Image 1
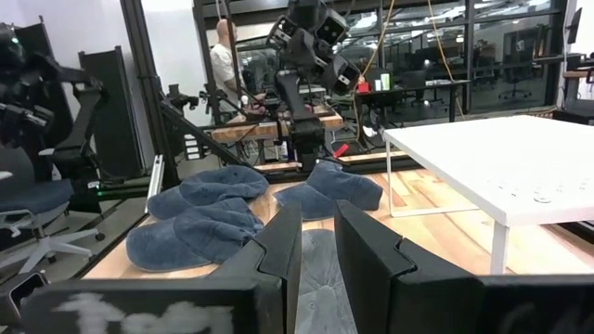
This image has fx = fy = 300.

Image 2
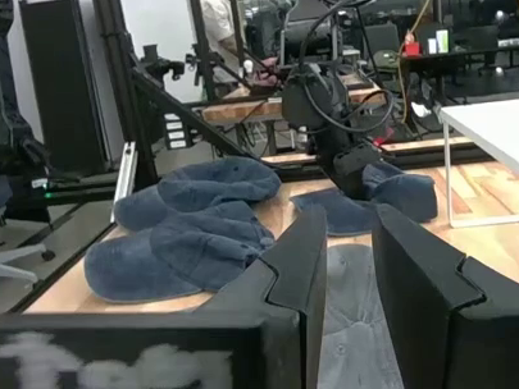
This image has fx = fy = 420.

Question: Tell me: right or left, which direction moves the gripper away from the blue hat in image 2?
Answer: Right

